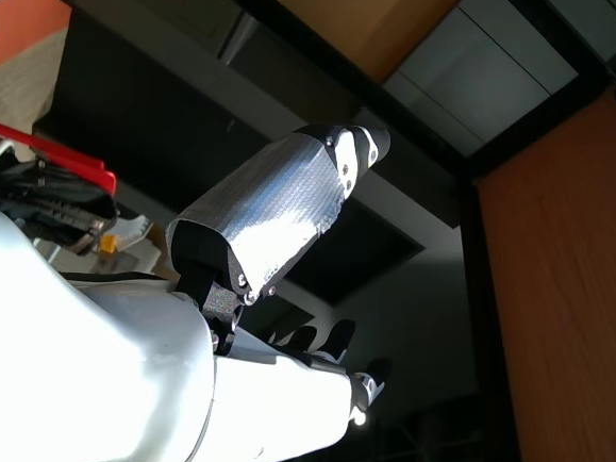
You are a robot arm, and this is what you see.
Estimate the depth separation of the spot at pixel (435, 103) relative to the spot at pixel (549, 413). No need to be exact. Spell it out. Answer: one hundred seventy-one centimetres
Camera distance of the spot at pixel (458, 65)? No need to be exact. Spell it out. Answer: two hundred two centimetres
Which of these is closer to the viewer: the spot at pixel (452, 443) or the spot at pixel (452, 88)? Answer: the spot at pixel (452, 88)
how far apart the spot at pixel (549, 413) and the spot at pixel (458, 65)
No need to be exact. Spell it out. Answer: one hundred ninety-one centimetres
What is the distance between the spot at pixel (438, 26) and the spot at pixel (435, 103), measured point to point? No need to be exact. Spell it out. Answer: thirty-eight centimetres
